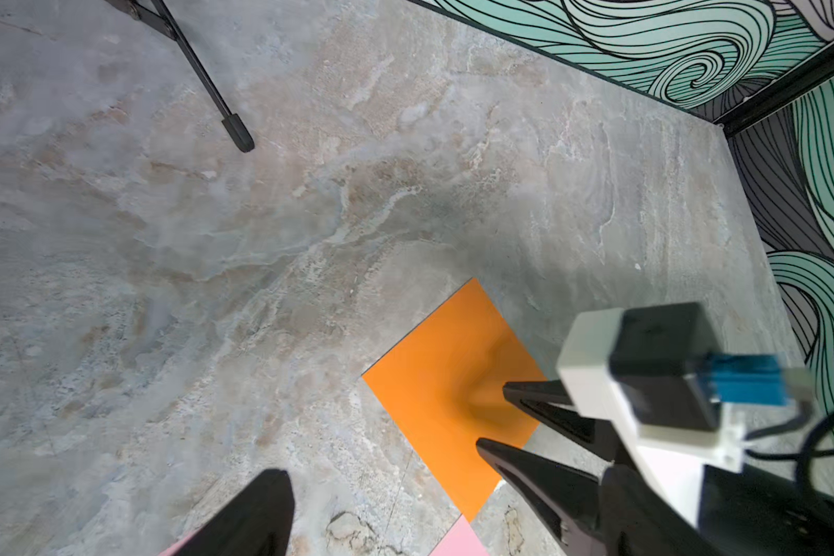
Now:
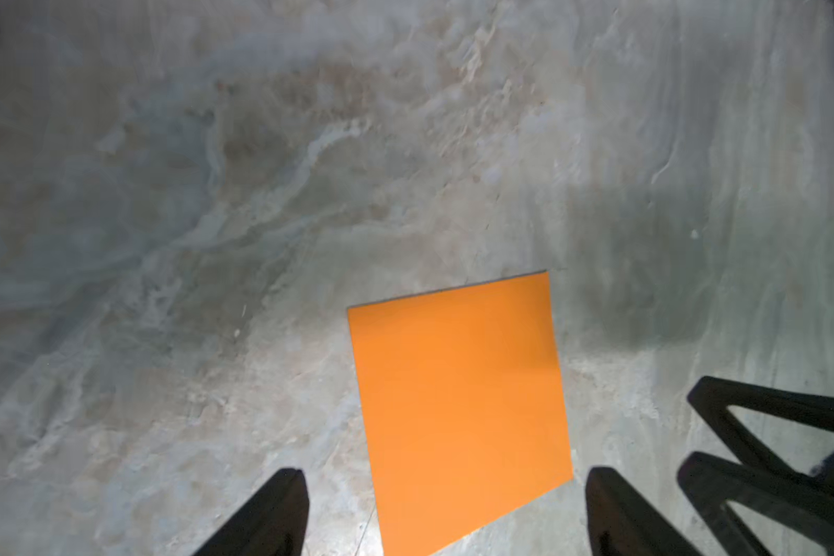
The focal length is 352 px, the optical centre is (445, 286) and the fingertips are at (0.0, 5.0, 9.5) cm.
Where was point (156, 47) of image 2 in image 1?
[321, 151]
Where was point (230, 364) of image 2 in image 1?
[347, 308]
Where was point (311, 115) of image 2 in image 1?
[391, 183]
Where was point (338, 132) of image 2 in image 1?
[405, 192]
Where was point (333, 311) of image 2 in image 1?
[402, 286]
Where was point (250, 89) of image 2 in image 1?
[362, 169]
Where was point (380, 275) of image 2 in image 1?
[428, 269]
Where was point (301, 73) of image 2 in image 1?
[386, 163]
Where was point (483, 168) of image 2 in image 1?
[486, 215]
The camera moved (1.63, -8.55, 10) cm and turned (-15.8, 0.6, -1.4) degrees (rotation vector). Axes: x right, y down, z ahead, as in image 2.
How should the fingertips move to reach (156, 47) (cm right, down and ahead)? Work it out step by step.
Same point in image 1: (321, 151)
Lens distortion: small
With the camera's turn undone = (321, 151) rotated by (15.8, -0.6, 1.4) degrees = (301, 18)
Disparity in x = 301 - 156 = 145 px
Pixels from centre = 301 - 445 = -144 px
Depth = (focal length · move right - pixels from centre · move ahead) / disparity = (352 · 1.63 - (-144) · 10) / 145 = (573.76 - (-1440)) / 145 = 2013.76 / 145 = 13.9 cm
Right of the camera ≈ -11.4 cm
Down from the camera ≈ -8.8 cm
Offset = (right, down, depth) - fingertips = (-11.4, -8.8, 13.9) - (0.0, 5.0, 9.5) = (-11.4, -13.8, 4.4) cm
Would the fingertips close on that exact spot? no
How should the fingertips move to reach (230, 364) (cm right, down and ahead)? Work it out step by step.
Same point in image 1: (347, 308)
Lens distortion: small
With the camera's turn undone = (347, 308) rotated by (15.8, -0.6, 1.4) degrees = (341, 207)
Disparity in y = 207 - 364 = -157 px
Pixels from centre = 207 - 286 = -79 px
Depth = (focal length · move down - pixels from centre · move ahead) / disparity = (352 · (-8.55) - (-79) · 10) / (-157) = (-3009.6 - (-790)) / (-157) = -2219.6 / (-157) = 14.1 cm
Right of the camera ≈ -8.6 cm
Down from the camera ≈ 2.9 cm
Offset = (right, down, depth) - fingertips = (-8.6, 2.9, 14.1) - (0.0, 5.0, 9.5) = (-8.6, -2.1, 4.6) cm
Would the fingertips close on that exact spot? no
